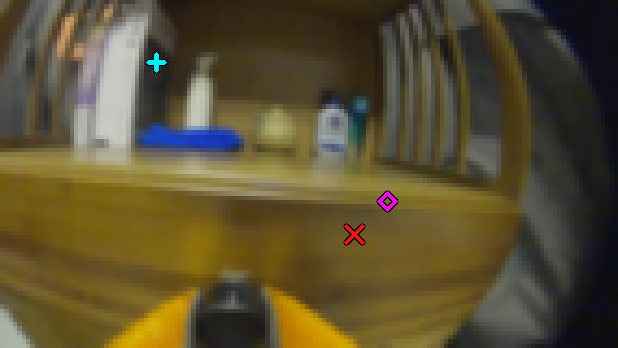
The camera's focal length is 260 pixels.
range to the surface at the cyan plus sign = 12.6 in
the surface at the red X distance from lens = 5.6 in
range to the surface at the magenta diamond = 5.8 in
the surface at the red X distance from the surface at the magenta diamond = 1.2 in
